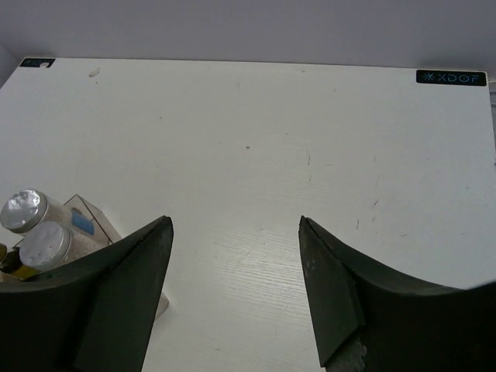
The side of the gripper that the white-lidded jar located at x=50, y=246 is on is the left.
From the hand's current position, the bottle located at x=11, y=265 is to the left.
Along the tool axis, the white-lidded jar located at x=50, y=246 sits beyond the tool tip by 3.5 in.
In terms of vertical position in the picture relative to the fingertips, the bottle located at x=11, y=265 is further down.
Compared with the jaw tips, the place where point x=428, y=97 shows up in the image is higher.
